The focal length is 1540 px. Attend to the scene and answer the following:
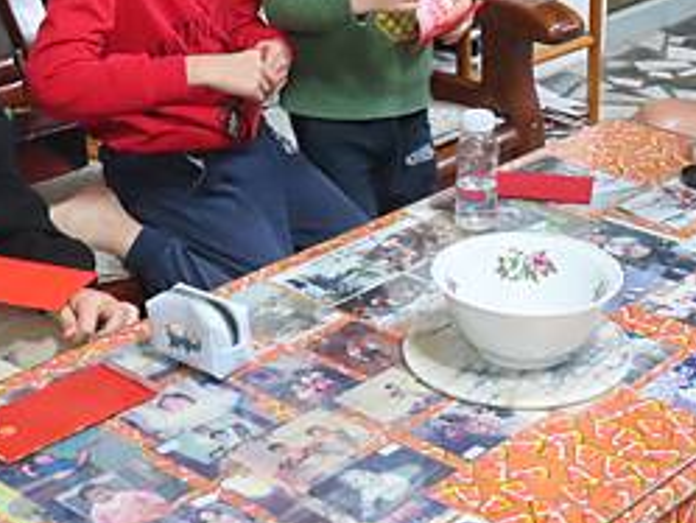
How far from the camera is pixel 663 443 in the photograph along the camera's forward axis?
140 centimetres

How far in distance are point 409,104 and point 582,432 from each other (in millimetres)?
1141

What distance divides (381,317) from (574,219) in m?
0.35

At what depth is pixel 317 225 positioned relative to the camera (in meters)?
2.40

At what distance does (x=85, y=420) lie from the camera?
57.4 inches

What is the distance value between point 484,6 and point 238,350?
1.33 metres

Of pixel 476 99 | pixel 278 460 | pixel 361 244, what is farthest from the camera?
pixel 476 99

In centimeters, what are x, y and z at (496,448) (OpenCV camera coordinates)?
(13, 17, 140)

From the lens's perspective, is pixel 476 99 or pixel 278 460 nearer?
pixel 278 460

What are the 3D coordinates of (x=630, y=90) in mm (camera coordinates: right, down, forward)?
(763, -462, 4113)

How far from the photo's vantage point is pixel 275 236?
2295 mm

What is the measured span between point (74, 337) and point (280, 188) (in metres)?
0.56

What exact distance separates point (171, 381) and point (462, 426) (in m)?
0.29

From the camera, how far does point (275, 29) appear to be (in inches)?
94.2

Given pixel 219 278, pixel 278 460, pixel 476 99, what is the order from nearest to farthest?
pixel 278 460 < pixel 219 278 < pixel 476 99

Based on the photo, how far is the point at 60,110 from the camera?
215 centimetres

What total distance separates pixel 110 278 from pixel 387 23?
1.97 ft

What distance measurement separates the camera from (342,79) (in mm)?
2454

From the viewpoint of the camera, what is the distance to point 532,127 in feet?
8.83

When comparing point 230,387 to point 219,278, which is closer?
point 230,387

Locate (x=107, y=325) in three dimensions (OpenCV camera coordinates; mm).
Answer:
(-283, 76, 1879)

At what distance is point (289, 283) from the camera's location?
172cm

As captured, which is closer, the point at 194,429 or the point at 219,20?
the point at 194,429
